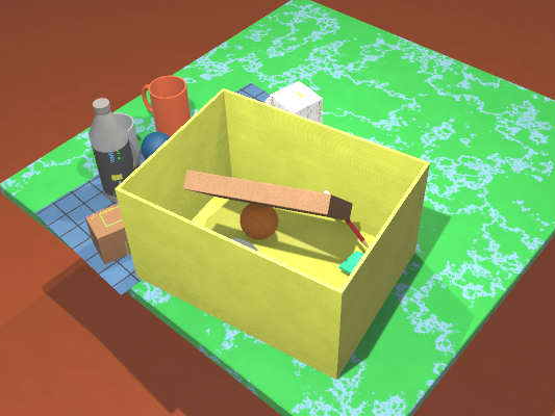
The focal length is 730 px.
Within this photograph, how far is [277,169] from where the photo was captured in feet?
4.48

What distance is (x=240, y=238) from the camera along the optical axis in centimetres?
134.6

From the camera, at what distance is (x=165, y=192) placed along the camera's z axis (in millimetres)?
1259

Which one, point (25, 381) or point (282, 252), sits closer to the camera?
point (282, 252)

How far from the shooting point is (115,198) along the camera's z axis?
1417mm

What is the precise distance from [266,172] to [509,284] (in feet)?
1.59

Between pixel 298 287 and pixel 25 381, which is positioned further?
pixel 25 381

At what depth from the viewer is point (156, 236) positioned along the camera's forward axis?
1160mm

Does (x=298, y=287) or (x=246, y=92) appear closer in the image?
(x=298, y=287)

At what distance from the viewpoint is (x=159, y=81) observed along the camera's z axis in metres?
1.52

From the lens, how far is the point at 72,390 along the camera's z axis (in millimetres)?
2089

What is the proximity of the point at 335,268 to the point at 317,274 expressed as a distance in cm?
3.5

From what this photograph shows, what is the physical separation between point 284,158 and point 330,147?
11.6 centimetres

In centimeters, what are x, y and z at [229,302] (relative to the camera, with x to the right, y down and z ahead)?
(-7.7, 15.1, 116.9)

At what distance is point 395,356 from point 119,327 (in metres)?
1.27

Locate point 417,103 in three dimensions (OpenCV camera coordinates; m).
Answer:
(0.311, -0.233, 1.616)

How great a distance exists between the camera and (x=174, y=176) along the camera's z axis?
126.5 centimetres
